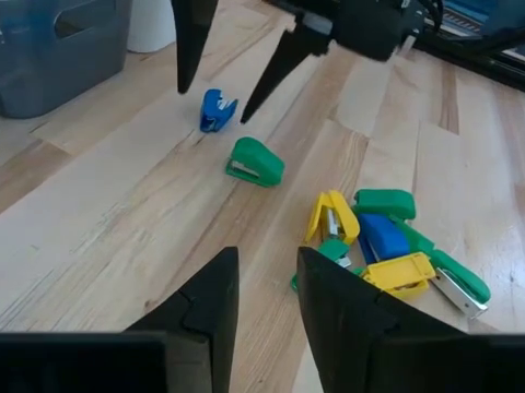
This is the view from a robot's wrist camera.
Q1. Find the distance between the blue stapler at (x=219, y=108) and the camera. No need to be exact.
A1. About 27 cm

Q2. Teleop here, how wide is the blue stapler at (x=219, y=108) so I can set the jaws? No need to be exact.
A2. About 3 cm

